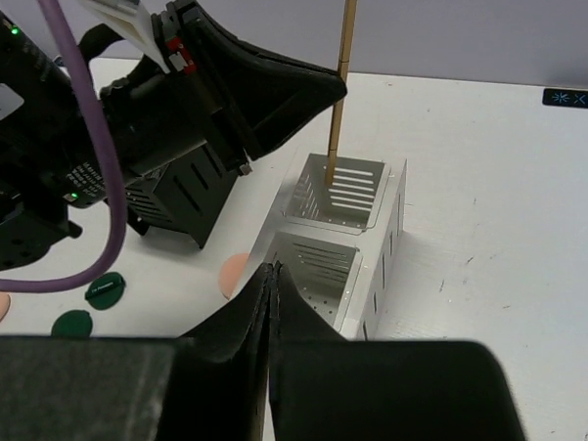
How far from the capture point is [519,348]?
362 mm

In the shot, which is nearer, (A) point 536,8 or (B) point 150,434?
(B) point 150,434

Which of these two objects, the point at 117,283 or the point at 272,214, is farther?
the point at 117,283

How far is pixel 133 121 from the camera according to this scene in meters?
0.232

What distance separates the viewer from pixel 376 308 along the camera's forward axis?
13.89 inches

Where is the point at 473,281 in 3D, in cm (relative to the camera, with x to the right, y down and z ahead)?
(19.1, 6.5, 40.7)

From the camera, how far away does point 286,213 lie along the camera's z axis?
0.347 m

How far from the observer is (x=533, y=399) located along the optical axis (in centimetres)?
33.7

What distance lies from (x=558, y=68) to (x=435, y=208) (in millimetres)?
259

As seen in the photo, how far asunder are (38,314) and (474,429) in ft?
1.992

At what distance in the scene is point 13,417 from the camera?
0.096ft

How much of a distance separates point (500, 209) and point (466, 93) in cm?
20.2

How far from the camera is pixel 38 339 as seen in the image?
0.034 metres

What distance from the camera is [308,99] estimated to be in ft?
0.884

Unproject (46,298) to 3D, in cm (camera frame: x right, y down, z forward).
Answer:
(-34.1, 10.8, 51.8)

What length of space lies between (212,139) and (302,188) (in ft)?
0.480
